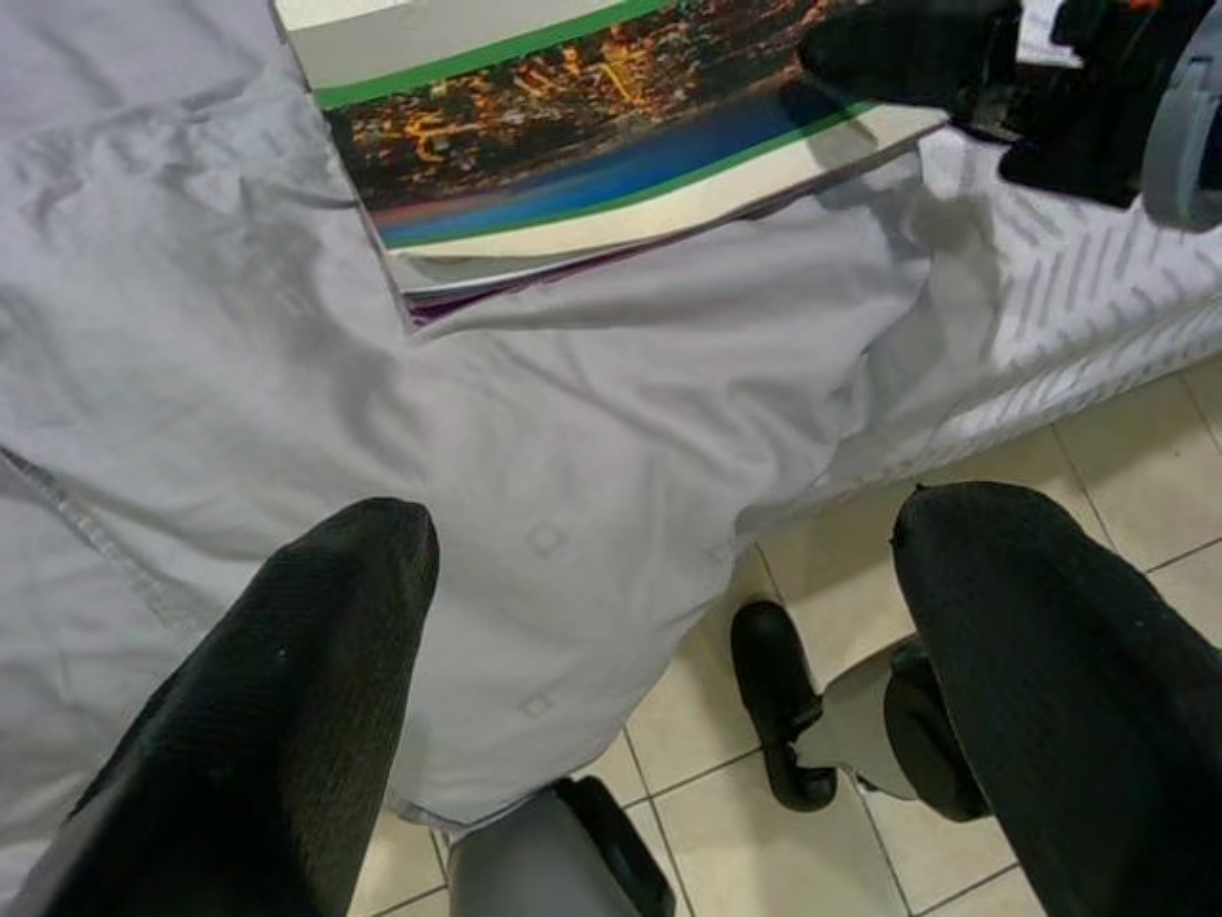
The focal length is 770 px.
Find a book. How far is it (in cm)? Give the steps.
Pixel: (520, 144)
Opposite edges: (340, 151), (884, 151)
Apparent size = 884 - 340 = 544 px
Actual size ≈ 19.5 cm
Distance from the camera = focal length × actual size / apparent size = 770 × 19.5 / 544 = 27.6 cm
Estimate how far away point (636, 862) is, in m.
0.334
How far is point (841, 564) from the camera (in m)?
0.785
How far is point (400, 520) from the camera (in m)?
0.092
